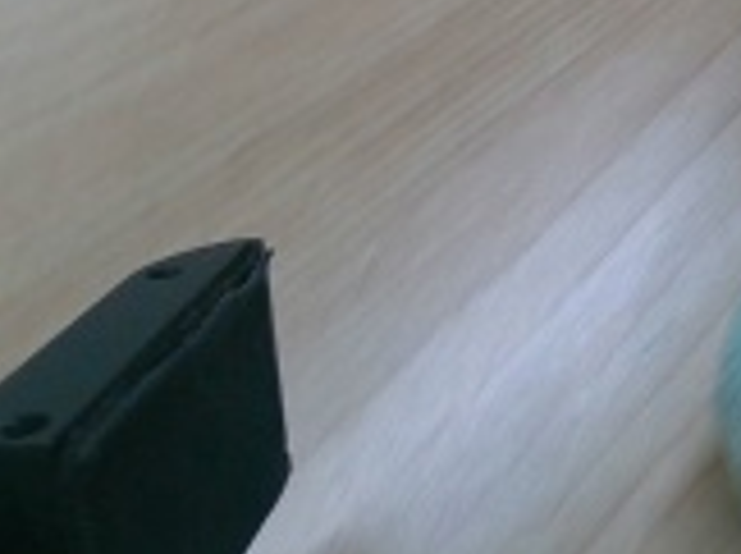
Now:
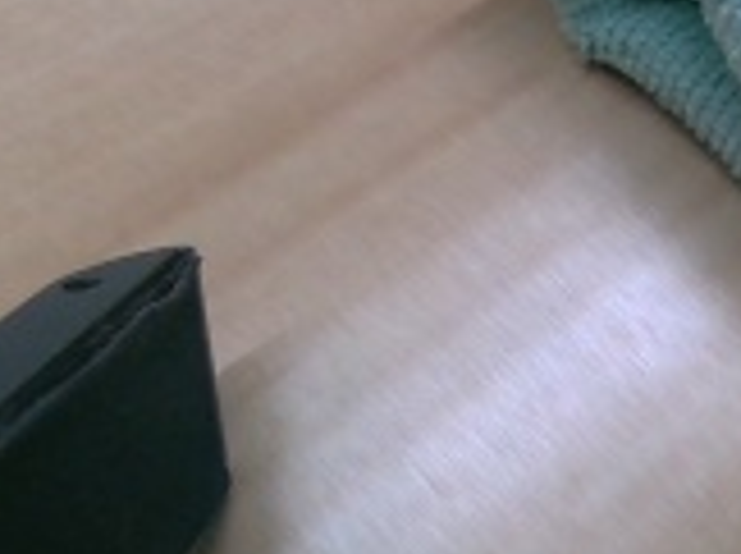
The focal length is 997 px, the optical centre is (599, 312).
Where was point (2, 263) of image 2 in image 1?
out of view
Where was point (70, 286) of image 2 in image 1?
on the gripper
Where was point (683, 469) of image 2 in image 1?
out of view
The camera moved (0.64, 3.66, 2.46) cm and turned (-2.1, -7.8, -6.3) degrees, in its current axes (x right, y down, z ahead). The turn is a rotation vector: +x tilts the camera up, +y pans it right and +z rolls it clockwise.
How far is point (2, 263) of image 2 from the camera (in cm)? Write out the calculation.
In image 1: out of view, so can't triangulate
Depth by eye ≈ 10.6 cm
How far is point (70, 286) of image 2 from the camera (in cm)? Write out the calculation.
In image 1: it moves with the camera, so can't triangulate
Depth by eye ≈ 8.1 cm
